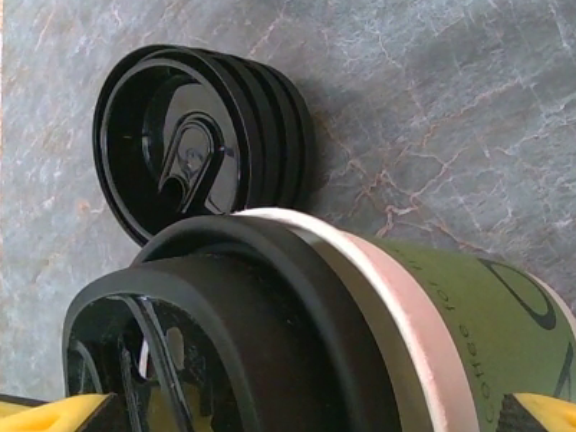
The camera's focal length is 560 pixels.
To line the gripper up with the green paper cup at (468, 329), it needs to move 3 cm to the right.
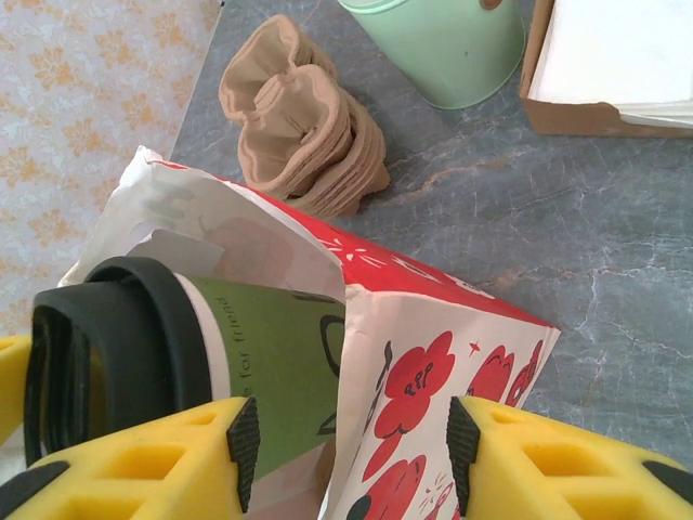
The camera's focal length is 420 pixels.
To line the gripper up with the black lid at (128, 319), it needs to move 6 cm to the left.
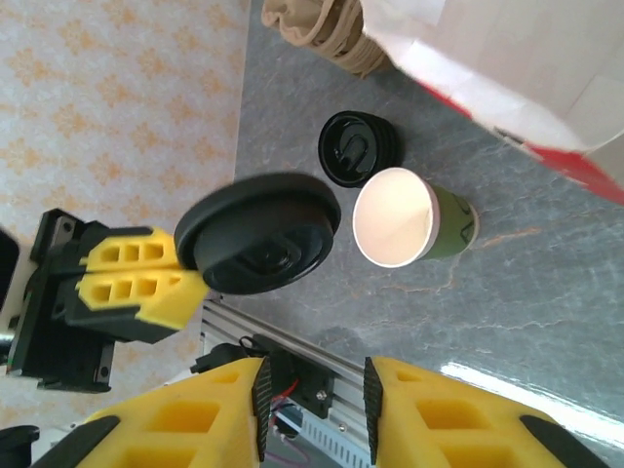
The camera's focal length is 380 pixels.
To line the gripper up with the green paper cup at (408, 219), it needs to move 10 cm to the right.
